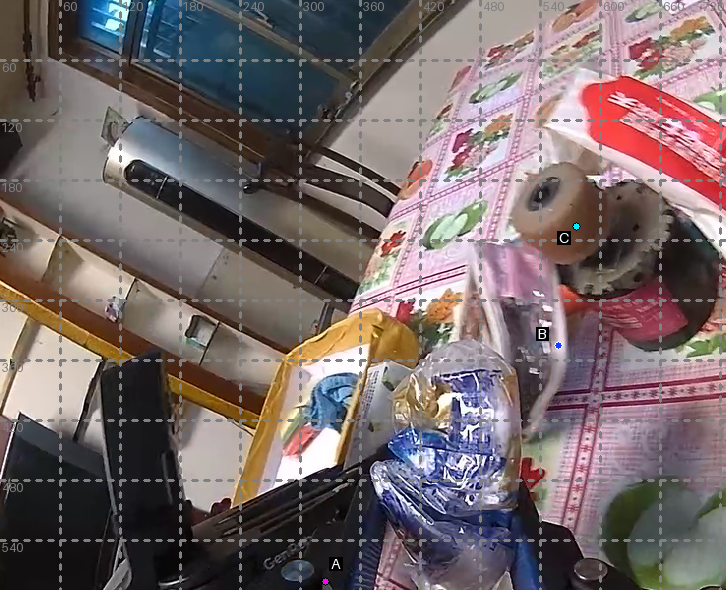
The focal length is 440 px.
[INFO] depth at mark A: 0.068 metres
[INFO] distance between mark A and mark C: 0.125 metres
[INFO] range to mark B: 0.143 metres
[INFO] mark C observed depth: 0.129 metres
